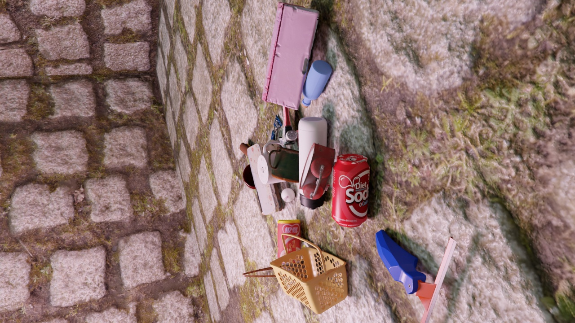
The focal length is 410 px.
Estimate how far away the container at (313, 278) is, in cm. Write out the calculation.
Endpoints: (274, 260), (343, 300)
Actual span ~ 19.9 cm
Span in the image = sqrt((343 - 274)**2 + (300 - 260)**2) = 80 px
Distance = focal length * actual span / span in the image = 410 * 19.9 / 80 = 102.0 cm
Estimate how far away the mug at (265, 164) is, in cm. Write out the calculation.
Endpoints: (268, 140), (274, 183)
Actual span ~ 12.3 cm
Span in the image = sqrt((274 - 268)**2 + (183 - 140)**2) = 43 px
Distance = focal length * actual span / span in the image = 410 * 12.3 / 43 = 117.3 cm
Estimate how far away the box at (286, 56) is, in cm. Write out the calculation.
Endpoints: (299, 6), (279, 105)
Actual span ~ 23.7 cm
Span in the image = sqrt((299 - 279)**2 + (105 - 6)**2) = 101 px
Distance = focal length * actual span / span in the image = 410 * 23.7 / 101 = 96.2 cm
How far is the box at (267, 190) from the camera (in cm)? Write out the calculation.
Endpoints: (256, 143), (275, 212)
Actual span ~ 22.0 cm
Span in the image = sqrt((275 - 256)**2 + (212 - 143)**2) = 72 px
Distance = focal length * actual span / span in the image = 410 * 22.0 / 72 = 125.3 cm
